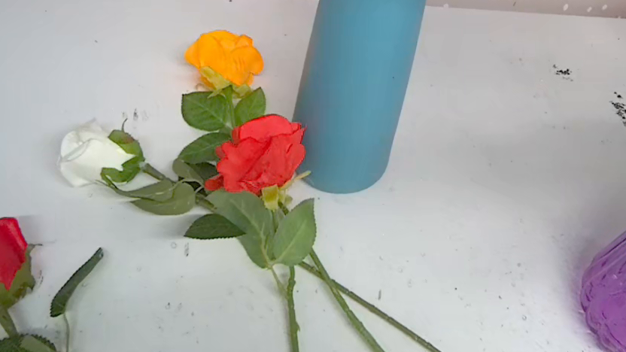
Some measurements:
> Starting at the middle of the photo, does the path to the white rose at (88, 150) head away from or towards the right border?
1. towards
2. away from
2
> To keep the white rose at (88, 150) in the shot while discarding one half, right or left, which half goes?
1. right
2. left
1
